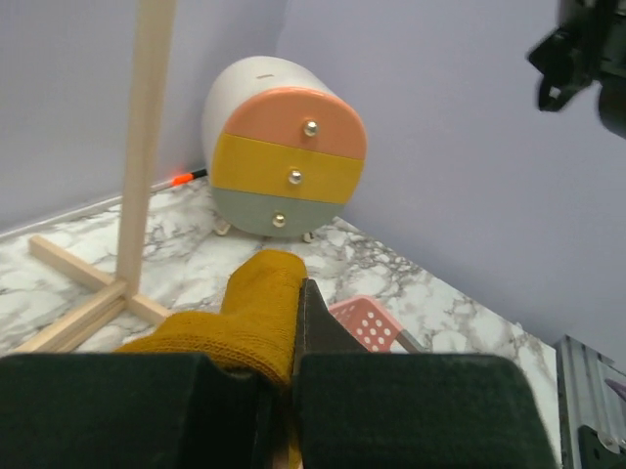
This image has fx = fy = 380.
Question: Would you say the surface at (279, 127) lies more than 30 inches from where the camera is?
Answer: no

Question: Estimate how far from the lens the surface at (82, 64) is.
Answer: around 17.5 inches

Question: How do the surface at (193, 280) and the surface at (333, 447) compare, which is closer to the camera?
Answer: the surface at (333, 447)

Question: How far does the surface at (333, 447) sit from the surface at (279, 127)?
Answer: around 20.1 inches

Question: please estimate depth for the surface at (327, 217)
Answer: around 24.9 inches

Question: What's the range from the camera to the surface at (513, 91)?
Answer: around 24.0 inches

